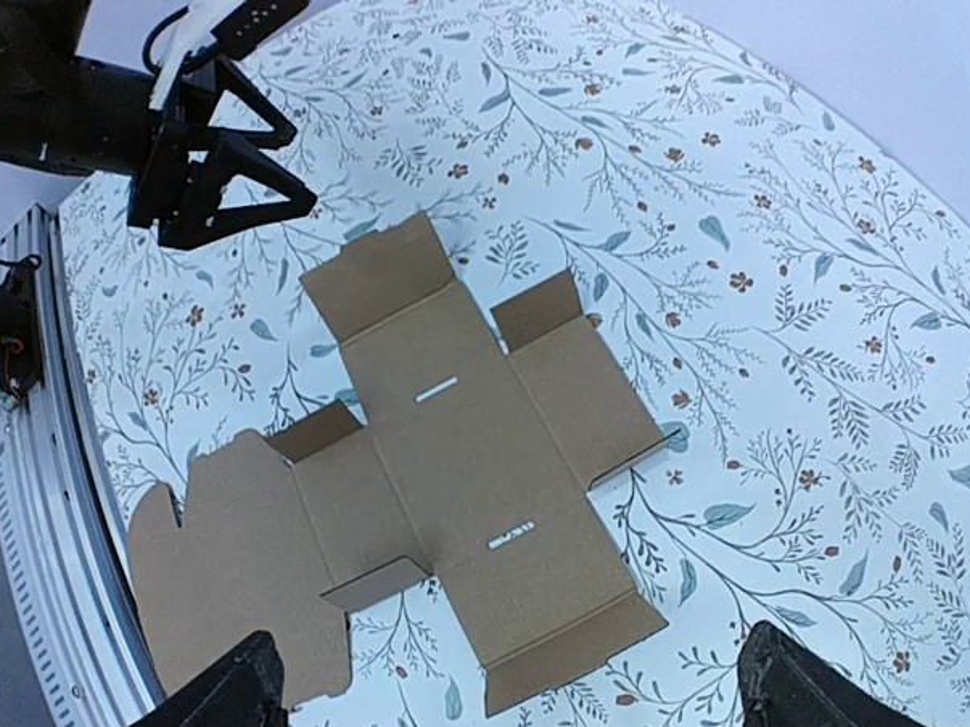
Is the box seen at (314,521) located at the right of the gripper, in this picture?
no
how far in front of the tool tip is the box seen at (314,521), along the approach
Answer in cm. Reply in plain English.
The axial distance from the jaws to the box seen at (314,521) is 20.3 cm.
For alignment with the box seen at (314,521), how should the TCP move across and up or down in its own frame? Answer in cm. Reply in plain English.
The alignment correction needed for the box seen at (314,521) in the tool frame is 12.3 cm to the left and 13.3 cm down.
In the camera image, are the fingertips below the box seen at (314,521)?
Yes.
